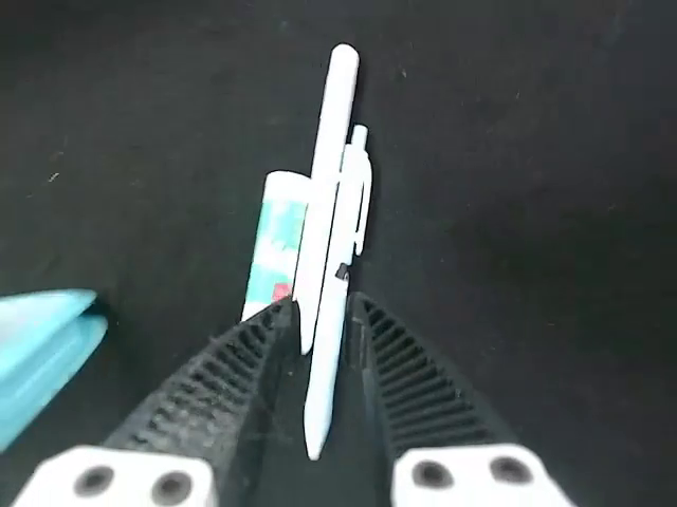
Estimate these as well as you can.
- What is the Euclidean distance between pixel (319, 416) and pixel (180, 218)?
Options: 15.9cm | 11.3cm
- 11.3cm
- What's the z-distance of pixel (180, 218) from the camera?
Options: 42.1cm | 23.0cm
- 23.0cm
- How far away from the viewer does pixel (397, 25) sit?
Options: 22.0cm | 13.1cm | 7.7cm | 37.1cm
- 22.0cm
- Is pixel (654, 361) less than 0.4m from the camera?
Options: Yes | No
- Yes
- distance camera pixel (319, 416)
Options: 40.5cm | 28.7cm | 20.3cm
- 20.3cm
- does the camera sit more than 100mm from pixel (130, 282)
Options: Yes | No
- Yes
